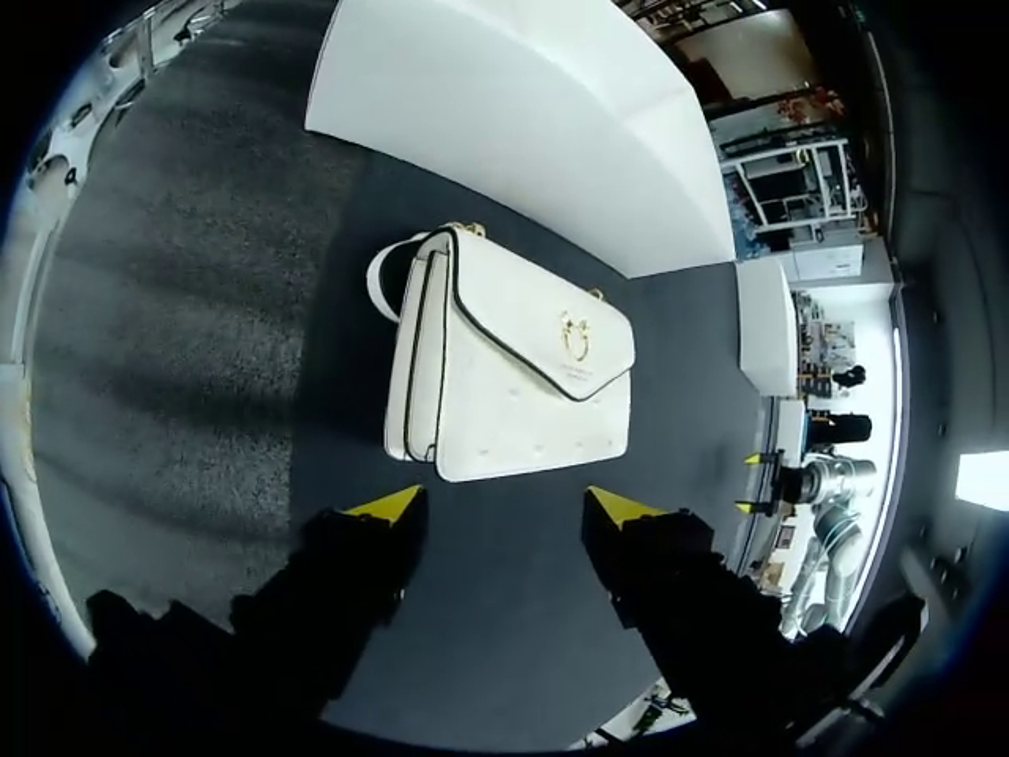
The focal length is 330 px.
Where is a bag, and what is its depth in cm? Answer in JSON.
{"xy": [513, 371], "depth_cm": 18.7}
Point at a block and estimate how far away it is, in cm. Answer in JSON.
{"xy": [519, 112], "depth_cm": 15.9}
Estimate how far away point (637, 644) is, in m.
0.46
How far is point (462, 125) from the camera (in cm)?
17.6
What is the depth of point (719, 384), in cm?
60.4
